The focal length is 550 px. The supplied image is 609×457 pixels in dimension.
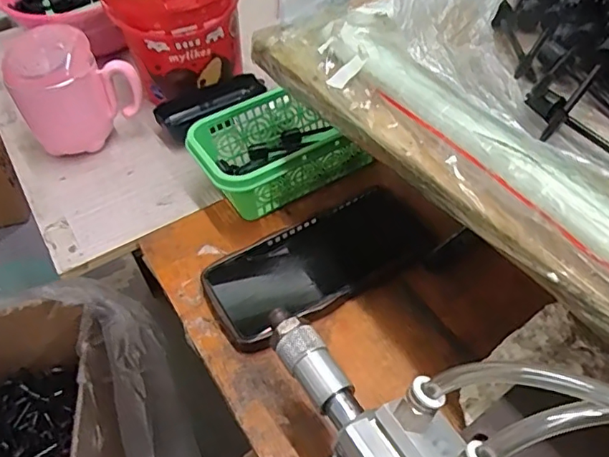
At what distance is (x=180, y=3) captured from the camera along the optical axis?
47.9cm

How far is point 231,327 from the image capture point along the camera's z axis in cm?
37.3

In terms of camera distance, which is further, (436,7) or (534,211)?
(436,7)

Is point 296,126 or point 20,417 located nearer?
point 296,126

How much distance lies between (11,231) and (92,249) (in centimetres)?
122.6

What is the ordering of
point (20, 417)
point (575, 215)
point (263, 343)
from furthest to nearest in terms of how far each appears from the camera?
point (20, 417) > point (263, 343) > point (575, 215)

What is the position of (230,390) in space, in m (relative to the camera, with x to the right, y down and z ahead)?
(-0.047, 0.102, 0.343)

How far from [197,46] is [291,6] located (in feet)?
0.377

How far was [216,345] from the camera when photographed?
14.50 inches

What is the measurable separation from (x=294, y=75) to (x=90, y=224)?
0.751 feet

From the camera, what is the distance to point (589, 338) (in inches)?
11.24

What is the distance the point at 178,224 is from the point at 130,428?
0.291 m

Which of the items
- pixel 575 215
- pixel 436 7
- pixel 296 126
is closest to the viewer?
pixel 575 215

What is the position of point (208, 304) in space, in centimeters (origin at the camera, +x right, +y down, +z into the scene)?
(-6.9, 5.5, 39.1)

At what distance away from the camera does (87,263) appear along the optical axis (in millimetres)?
442

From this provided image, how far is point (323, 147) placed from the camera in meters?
0.421

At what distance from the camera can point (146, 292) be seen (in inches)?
51.59

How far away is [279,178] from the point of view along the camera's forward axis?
0.420 metres

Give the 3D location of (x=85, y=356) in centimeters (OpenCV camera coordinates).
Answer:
(-27.3, 15.9, 67.9)

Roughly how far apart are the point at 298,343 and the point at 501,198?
0.121 metres

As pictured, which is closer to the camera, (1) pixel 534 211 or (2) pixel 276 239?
(1) pixel 534 211

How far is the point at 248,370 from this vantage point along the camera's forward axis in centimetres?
35.4

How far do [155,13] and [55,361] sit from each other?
0.595m
